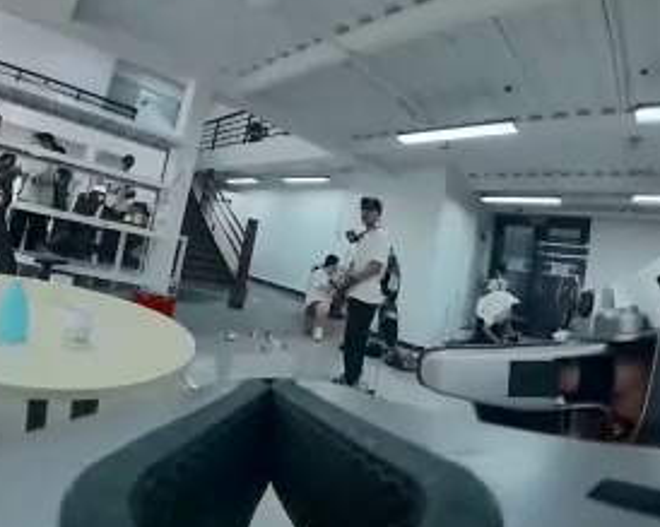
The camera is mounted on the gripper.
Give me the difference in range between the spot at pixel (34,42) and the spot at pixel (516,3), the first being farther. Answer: 341 cm
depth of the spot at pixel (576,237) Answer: 553 cm
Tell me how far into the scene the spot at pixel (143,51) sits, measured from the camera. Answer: 279 cm
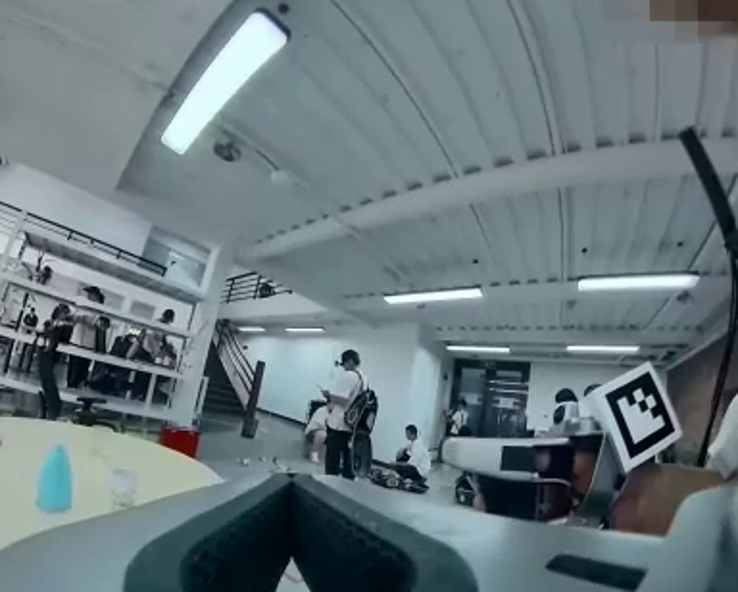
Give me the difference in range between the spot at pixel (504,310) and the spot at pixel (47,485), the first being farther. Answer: 440 cm
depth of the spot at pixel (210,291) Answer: 302 cm
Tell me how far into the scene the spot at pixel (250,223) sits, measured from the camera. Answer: 319 cm
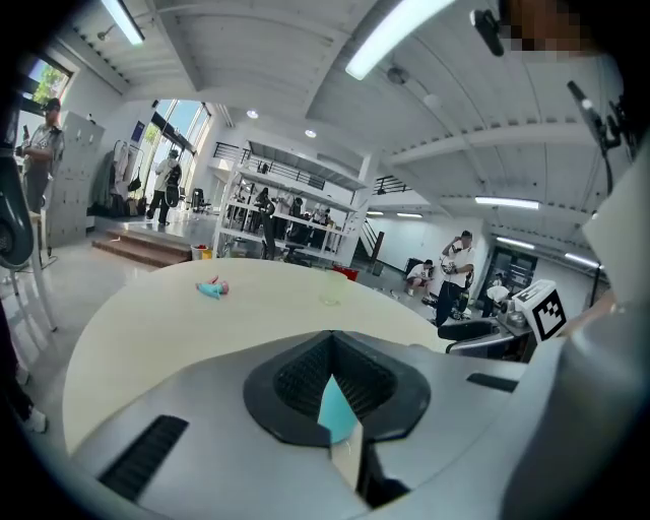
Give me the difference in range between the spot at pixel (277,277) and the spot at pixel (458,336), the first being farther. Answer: 40 cm
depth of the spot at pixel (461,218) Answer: 373 cm
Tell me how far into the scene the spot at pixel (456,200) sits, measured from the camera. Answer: 312 cm
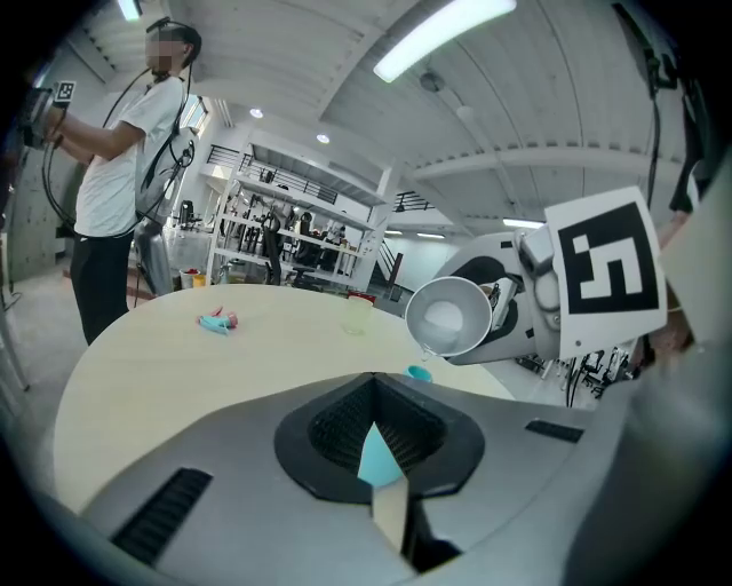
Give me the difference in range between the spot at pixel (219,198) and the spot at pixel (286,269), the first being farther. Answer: 335 cm
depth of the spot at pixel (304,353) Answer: 34 cm
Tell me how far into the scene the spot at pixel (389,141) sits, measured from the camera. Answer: 220 cm
